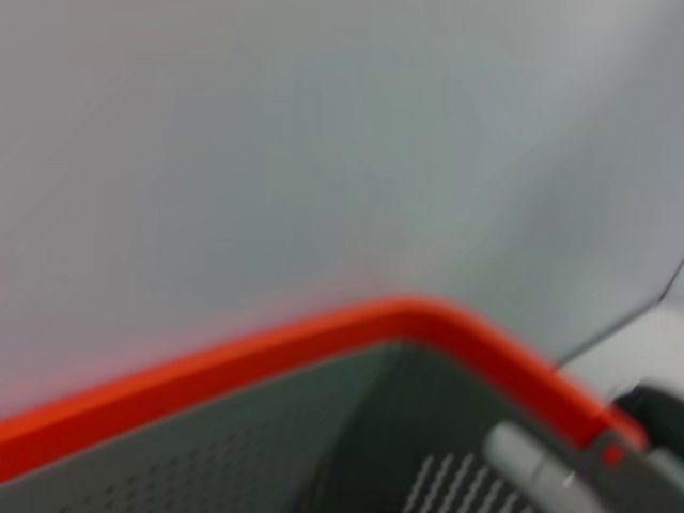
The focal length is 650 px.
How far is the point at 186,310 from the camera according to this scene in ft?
0.943

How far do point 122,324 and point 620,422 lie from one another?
0.768 feet

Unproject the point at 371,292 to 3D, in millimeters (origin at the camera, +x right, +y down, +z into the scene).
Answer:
(21, 18, 372)

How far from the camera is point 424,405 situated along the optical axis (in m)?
0.367

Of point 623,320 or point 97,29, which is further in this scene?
point 623,320

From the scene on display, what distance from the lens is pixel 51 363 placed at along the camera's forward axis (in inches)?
10.12

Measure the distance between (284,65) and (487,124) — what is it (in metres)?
0.154

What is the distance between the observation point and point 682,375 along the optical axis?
0.696 meters

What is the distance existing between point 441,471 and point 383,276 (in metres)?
0.117

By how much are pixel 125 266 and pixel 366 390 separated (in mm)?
163

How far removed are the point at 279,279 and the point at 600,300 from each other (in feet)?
1.462

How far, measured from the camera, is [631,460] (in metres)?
0.298

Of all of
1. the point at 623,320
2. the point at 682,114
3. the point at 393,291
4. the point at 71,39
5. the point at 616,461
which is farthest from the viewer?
the point at 623,320

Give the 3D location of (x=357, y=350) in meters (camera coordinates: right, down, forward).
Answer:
(0.012, 0.048, 0.348)

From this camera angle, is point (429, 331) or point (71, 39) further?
point (429, 331)

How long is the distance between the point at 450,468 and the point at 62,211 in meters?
0.254

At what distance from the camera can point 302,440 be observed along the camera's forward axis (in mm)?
369

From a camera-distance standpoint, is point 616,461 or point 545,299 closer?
point 616,461

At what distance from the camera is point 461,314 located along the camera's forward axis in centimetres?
35.6

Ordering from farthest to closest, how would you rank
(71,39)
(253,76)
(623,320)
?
(623,320) → (253,76) → (71,39)

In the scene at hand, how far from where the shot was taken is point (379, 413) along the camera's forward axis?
1.225 feet

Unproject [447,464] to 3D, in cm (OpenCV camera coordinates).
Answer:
(6.3, 11.6, 37.1)

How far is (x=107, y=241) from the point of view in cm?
24.4
